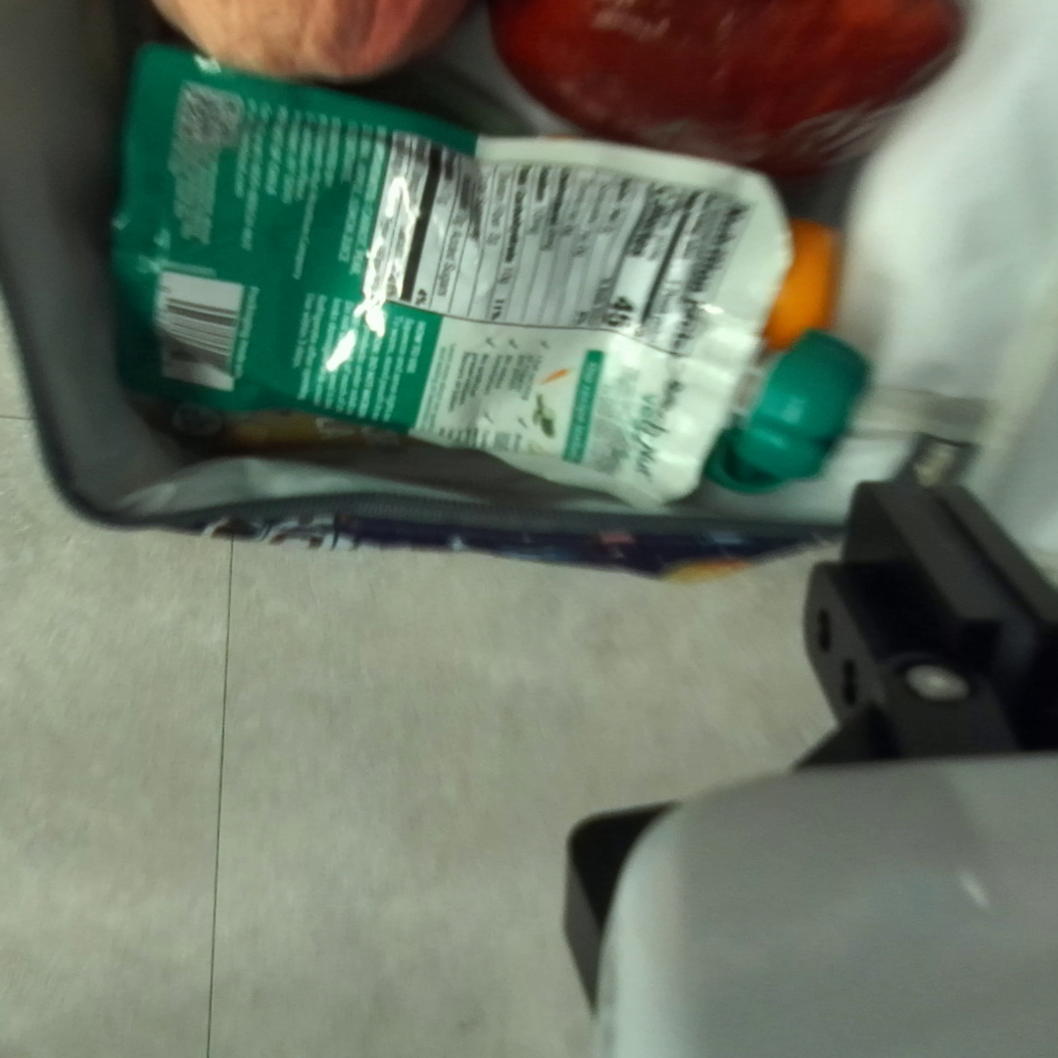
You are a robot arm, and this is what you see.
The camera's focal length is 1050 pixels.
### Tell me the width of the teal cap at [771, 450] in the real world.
About 1.9 centimeters.

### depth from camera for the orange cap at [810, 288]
About 22.5 centimeters.

